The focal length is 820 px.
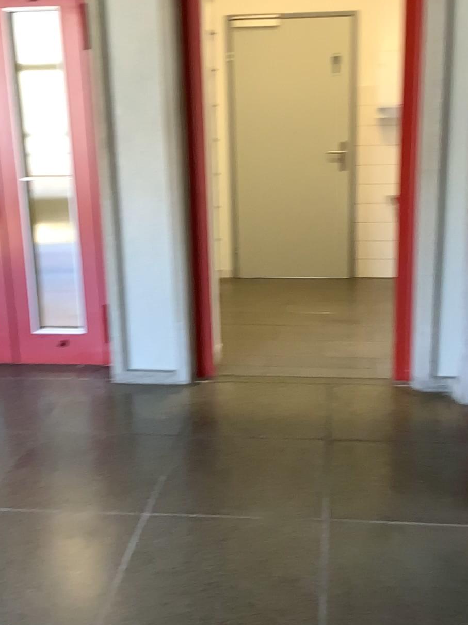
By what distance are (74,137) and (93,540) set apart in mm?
2232

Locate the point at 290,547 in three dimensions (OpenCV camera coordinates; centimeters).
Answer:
(20, 81, 285)

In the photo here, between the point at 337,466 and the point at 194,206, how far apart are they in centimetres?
155

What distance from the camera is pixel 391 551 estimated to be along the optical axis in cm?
281

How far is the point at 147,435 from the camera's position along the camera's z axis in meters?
3.77

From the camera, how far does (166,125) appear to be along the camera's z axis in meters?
4.04

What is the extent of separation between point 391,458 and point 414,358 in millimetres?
912

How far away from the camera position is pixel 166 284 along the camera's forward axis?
426cm

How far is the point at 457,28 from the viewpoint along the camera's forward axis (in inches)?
148

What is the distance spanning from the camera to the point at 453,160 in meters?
3.94

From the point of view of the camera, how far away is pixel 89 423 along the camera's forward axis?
3.91m

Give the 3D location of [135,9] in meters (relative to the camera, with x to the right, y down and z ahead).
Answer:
(-0.47, -1.45, 3.88)

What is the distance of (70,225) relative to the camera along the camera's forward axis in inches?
178

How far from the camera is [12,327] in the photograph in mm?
4713

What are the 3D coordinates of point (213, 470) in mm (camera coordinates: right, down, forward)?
(-85, 652, 3432)

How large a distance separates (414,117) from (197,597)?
2479 millimetres

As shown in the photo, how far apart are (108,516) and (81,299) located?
5.76 ft
